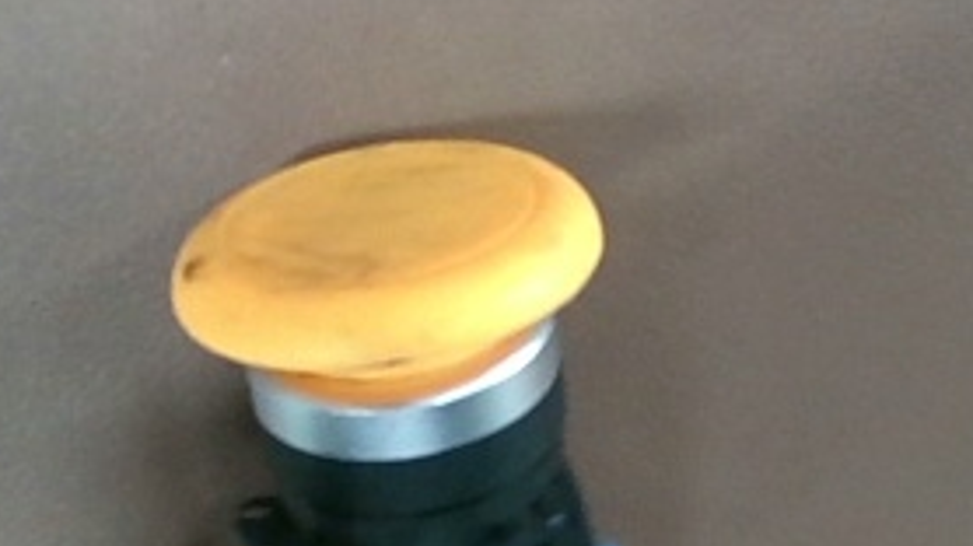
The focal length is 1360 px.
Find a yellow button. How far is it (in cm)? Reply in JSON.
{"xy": [379, 274], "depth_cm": 11.0}
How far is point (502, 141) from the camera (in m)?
0.14
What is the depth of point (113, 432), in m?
0.14
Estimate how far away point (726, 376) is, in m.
0.15
